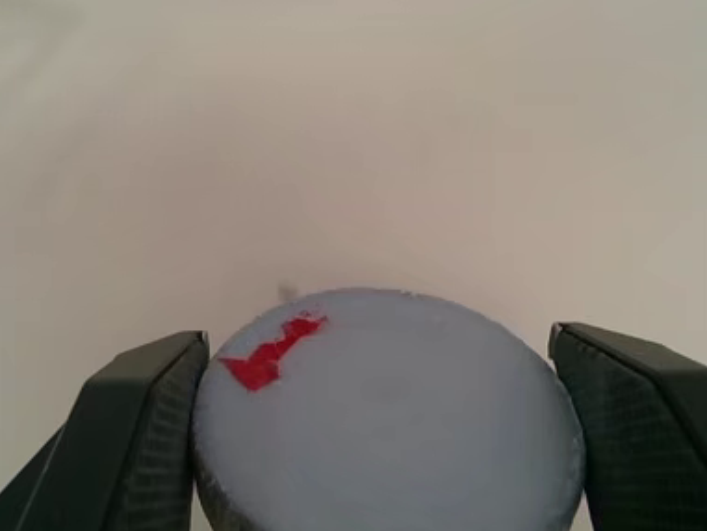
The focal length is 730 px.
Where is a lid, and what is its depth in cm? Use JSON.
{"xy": [386, 450], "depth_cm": 8.2}
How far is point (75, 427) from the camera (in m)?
0.07
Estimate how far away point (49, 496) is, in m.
0.06
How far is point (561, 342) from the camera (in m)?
0.09
